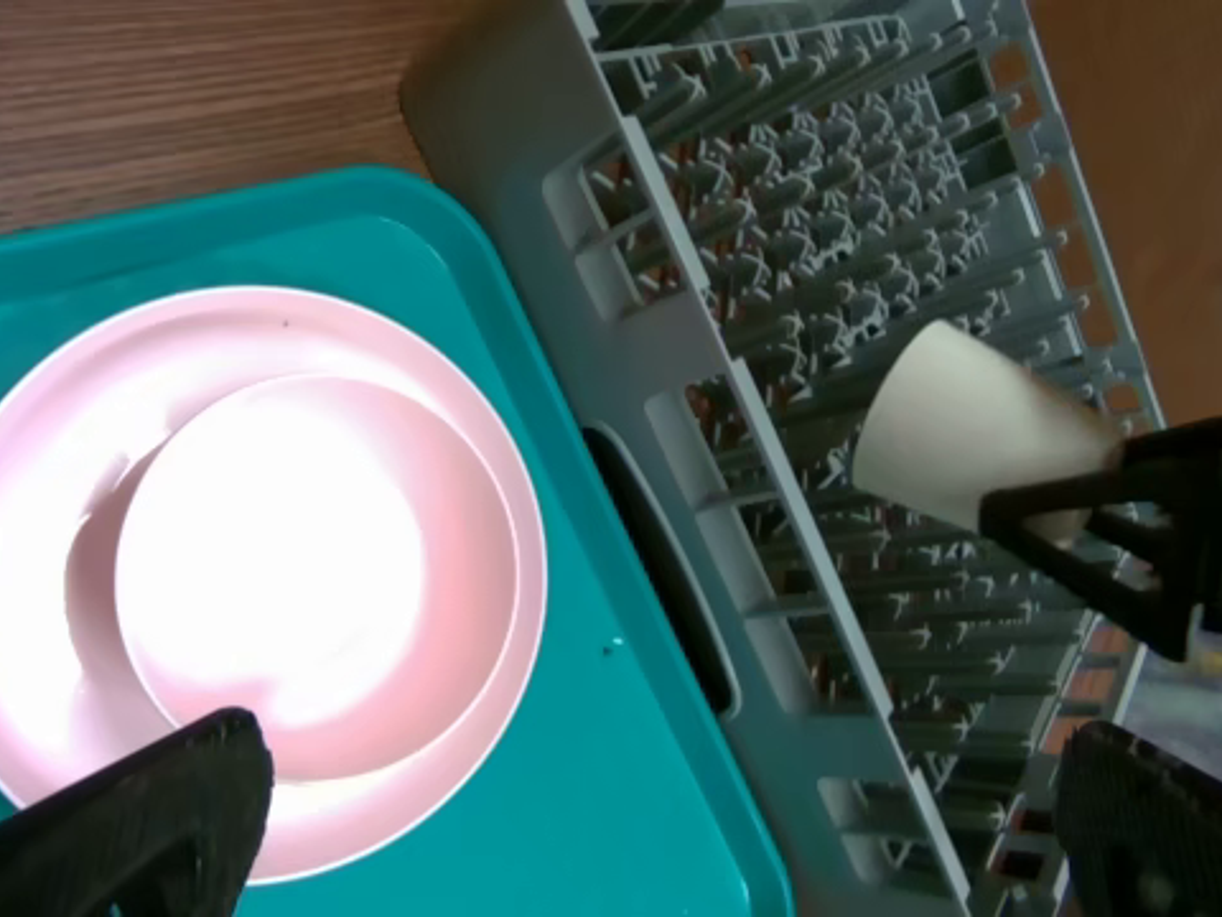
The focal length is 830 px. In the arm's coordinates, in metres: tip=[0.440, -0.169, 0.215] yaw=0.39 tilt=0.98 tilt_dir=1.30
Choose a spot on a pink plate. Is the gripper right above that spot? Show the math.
Pink plate: pixel (49, 704)
Spot straight below the gripper: (179, 703)
Error right in the image ~ -0.033 m
Error up in the image ~ 0.001 m
Image right, in the arm's axes = (cos(yaw), sin(yaw)) = (cos(0.39), sin(0.39)) = (0.925, 0.380)
Image up, in the arm's axes = (-sin(yaw), cos(yaw)) = (-0.380, 0.925)
Move = error right * image right + error up * image up = -0.033 * (0.925, 0.380) + 0.001 * (-0.380, 0.925) = (-0.031, -0.012) m
Goal = tip + move = (0.440, -0.169) + (-0.031, -0.012) = (0.409, -0.181) m
Length of the move = sqrt((-0.031)**2 + (-0.012)**2) = 0.033 m
Lined up (within 0.02 m)? 0.033 >= 0.02, so no
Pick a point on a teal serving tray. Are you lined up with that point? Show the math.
Teal serving tray: pixel (604, 826)
Spot straight below the gripper: (179, 703)
Error right in the image ~ 0.170 m
Error up in the image ~ -0.052 m
Image right, in the arm's axes = (cos(yaw), sin(yaw)) = (cos(0.39), sin(0.39)) = (0.925, 0.380)
Image up, in the arm's axes = (-sin(yaw), cos(yaw)) = (-0.380, 0.925)
Move = error right * image right + error up * image up = 0.170 * (0.925, 0.380) + (-0.052) * (-0.380, 0.925) = (0.177, 0.017) m
Goal = tip + move = (0.440, -0.169) + (0.177, 0.017) = (0.617, -0.152) m
Length of the move = sqrt(0.177**2 + 0.017**2) = 0.178 m
Lined up (within 0.02 m)? 0.178 >= 0.02, so no
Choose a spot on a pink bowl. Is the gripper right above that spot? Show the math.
Pink bowl: pixel (316, 559)
Spot straight below the gripper: (179, 703)
Error right in the image ~ 0.036 m
Error up in the image ~ 0.048 m
Image right, in the arm's axes = (cos(yaw), sin(yaw)) = (cos(0.39), sin(0.39)) = (0.925, 0.380)
Image up, in the arm's axes = (-sin(yaw), cos(yaw)) = (-0.380, 0.925)
Move = error right * image right + error up * image up = 0.036 * (0.925, 0.380) + 0.048 * (-0.380, 0.925) = (0.015, 0.058) m
Goal = tip + move = (0.440, -0.169) + (0.015, 0.058) = (0.455, -0.111) m
Length of the move = sqrt(0.015**2 + 0.058**2) = 0.060 m
Lined up (within 0.02 m)? 0.060 >= 0.02, so no
